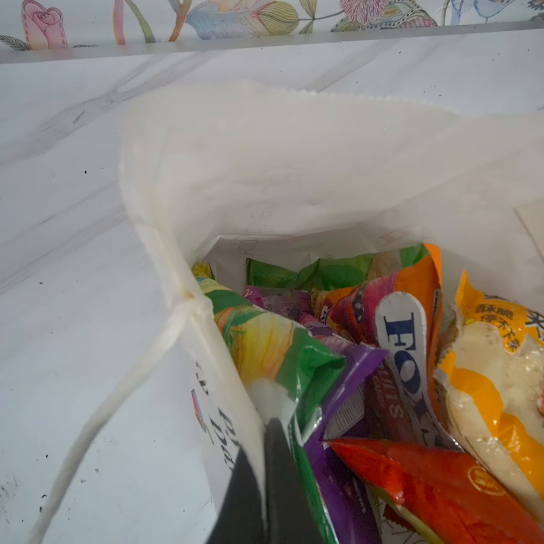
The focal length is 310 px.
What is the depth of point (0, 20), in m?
0.367
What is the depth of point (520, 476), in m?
0.126
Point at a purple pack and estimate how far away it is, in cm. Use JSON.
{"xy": [340, 478], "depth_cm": 13.0}
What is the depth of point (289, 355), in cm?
11.7
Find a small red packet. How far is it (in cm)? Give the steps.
Pixel: (443, 492)
Endpoints: (411, 523), (473, 458)
Apparent span = √((473 - 411)² + (523 - 458)²) = 90 px
True span ≈ 3.5 cm
Distance from the camera = focal length · true span / apparent span = 310 · 3.5 / 90 = 12.1 cm
